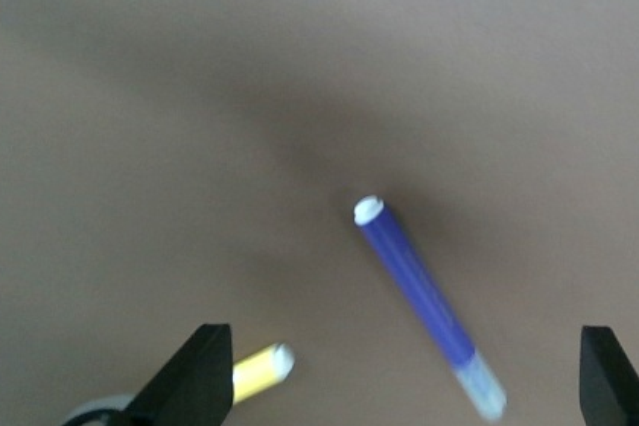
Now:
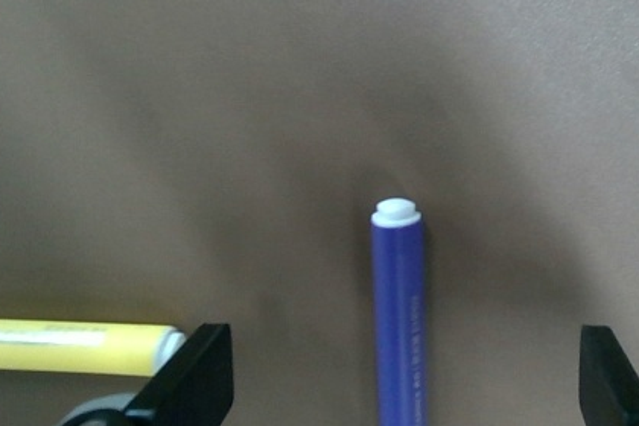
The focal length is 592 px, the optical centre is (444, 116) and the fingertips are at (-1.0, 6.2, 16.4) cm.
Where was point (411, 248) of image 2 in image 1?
[390, 228]
